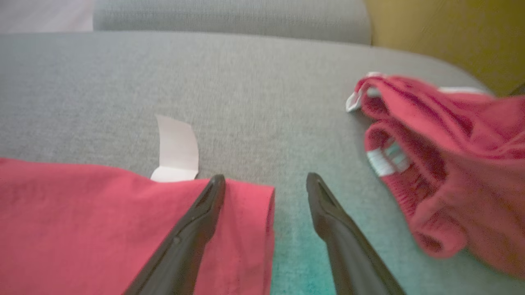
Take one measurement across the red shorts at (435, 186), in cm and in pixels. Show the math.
Real size ≈ 9.4 cm
Edges: (435, 87), (435, 257)
Size in pixels = 257 - 87 = 170 px
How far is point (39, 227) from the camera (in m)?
0.100
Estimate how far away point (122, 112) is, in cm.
14.9
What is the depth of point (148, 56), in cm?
19.3
